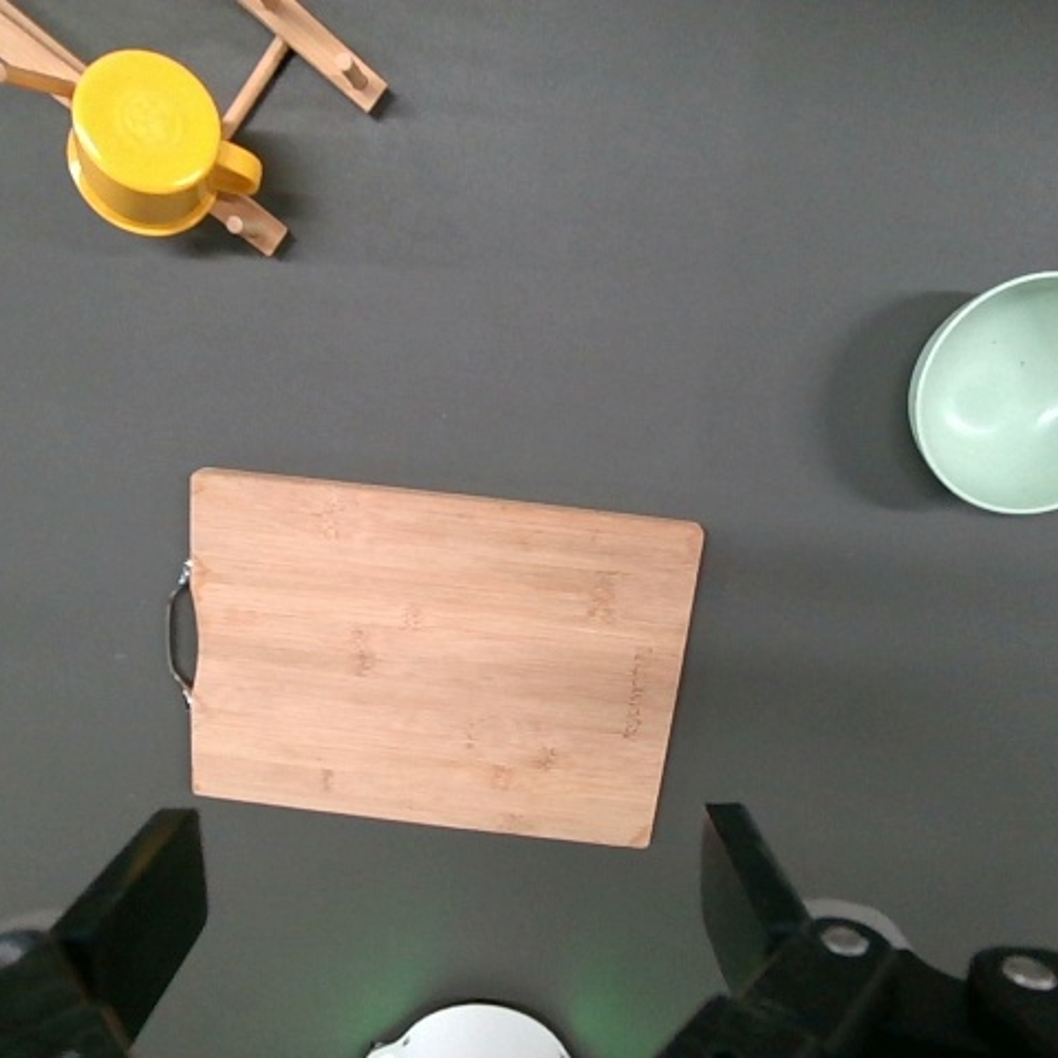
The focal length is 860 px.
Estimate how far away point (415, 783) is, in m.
0.600
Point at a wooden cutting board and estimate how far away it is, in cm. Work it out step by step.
Pixel: (422, 655)
Opposite edges: (199, 632), (677, 686)
Size in the image = √((677 - 199)² + (686 - 632)²) = 481 px
Physical size ≈ 32.4 cm
Depth = focal length × physical size / size in the image = 860 × 32.4 / 481 = 57.9 cm
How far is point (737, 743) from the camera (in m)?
0.595
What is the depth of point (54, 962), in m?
0.104
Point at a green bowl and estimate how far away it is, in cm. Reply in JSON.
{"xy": [1039, 384], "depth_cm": 51.4}
